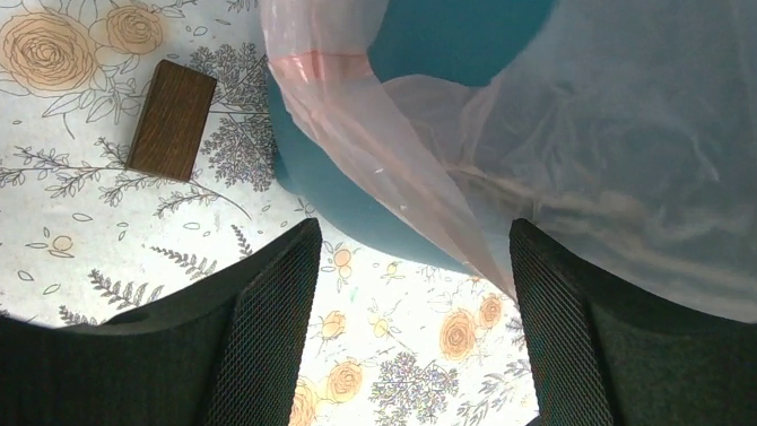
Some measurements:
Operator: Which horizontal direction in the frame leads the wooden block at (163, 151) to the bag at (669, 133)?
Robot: right
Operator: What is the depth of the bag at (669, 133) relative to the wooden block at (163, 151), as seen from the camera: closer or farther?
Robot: closer
